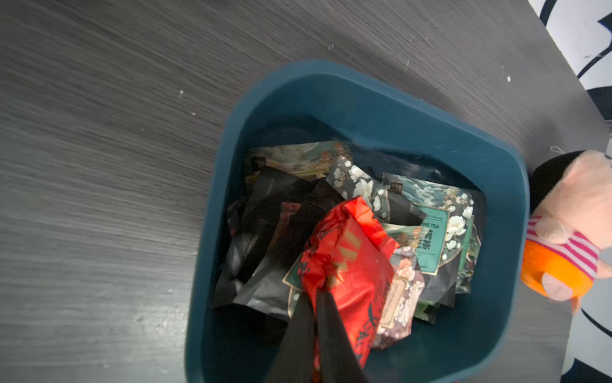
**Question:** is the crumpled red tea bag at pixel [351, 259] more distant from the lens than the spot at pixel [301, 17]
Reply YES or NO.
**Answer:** NO

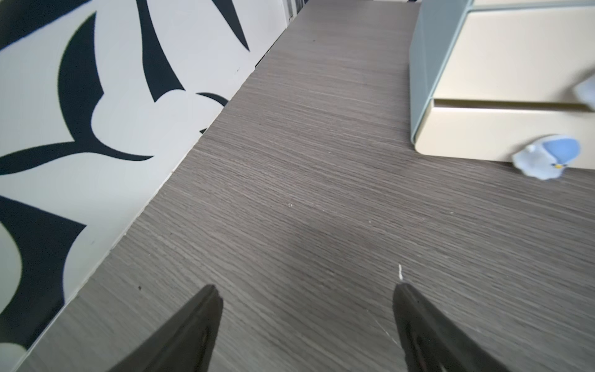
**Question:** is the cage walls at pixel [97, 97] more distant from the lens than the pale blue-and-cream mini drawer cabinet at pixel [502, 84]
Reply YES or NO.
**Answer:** YES

